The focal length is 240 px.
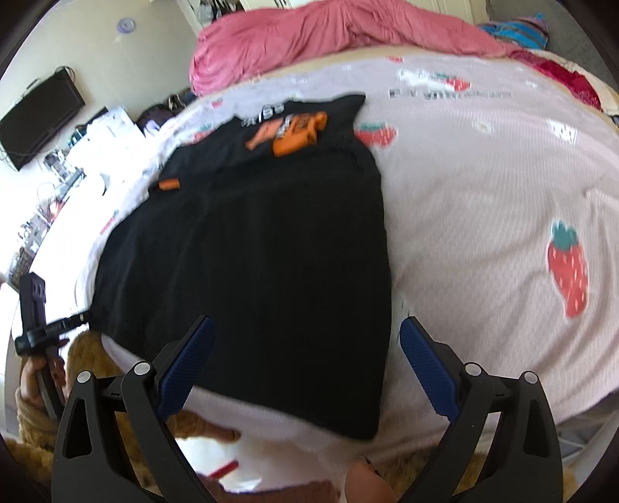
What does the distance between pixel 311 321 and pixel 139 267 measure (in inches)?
8.49

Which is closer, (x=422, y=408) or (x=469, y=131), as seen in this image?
(x=422, y=408)

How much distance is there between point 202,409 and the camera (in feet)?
0.49

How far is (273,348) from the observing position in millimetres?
137

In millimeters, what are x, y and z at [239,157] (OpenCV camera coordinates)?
(-93, -132, 298)

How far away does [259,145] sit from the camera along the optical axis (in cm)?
29.8

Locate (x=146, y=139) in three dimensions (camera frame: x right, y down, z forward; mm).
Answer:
(-1280, -908, 1399)

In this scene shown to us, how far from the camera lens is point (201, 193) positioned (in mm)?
284

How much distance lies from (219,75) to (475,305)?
148.2 centimetres

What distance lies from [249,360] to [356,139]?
24.3 cm

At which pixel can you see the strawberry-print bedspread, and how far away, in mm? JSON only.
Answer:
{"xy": [483, 185], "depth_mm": 161}

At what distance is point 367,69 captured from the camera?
45.5cm

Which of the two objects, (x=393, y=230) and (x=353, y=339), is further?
(x=393, y=230)

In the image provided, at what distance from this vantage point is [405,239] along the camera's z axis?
0.502ft

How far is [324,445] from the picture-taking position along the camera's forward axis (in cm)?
11.5

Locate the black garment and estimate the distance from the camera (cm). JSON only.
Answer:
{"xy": [252, 247], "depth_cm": 18.4}

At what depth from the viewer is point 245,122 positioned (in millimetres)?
422

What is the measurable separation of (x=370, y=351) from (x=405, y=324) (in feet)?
0.09

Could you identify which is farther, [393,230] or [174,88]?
[174,88]
